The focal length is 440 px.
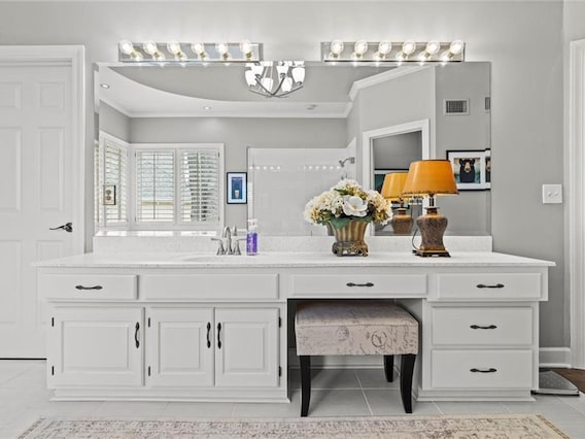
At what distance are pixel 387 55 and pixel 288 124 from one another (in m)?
0.78

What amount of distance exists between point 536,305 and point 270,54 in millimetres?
2159

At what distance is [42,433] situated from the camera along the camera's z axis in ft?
6.54

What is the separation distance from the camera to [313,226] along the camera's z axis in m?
2.87

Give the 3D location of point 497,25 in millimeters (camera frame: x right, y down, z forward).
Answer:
(1335, -1262, 2898)

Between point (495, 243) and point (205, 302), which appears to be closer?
point (205, 302)

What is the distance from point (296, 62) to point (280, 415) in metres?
2.09

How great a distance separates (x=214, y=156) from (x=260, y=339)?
1.22 meters

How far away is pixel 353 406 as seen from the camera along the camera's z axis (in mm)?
2306

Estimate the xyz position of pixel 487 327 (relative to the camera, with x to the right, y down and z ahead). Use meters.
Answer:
(1.00, 0.55, 2.29)

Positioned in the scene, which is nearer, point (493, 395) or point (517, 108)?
point (493, 395)

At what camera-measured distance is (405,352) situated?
218 cm

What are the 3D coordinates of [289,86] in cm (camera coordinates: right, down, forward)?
(-2, -86, 287)

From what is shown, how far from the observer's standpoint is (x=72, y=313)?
7.54 ft

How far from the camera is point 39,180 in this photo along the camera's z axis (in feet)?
9.77

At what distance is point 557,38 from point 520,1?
34 centimetres

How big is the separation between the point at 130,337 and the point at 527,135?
2.69 m

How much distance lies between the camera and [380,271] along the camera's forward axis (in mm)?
2280

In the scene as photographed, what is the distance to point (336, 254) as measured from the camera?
2.61 m

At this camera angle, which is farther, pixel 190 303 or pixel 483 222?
pixel 483 222

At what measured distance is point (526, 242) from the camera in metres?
2.90
